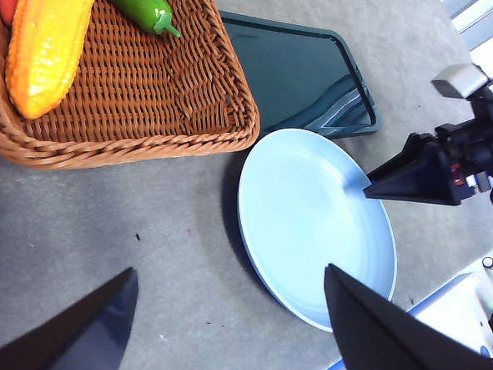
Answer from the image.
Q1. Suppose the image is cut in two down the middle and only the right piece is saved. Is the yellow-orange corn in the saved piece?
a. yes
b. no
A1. b.

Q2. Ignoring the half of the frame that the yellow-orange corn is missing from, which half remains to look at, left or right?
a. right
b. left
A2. b.

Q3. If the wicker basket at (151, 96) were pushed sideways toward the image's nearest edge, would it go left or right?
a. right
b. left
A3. b.

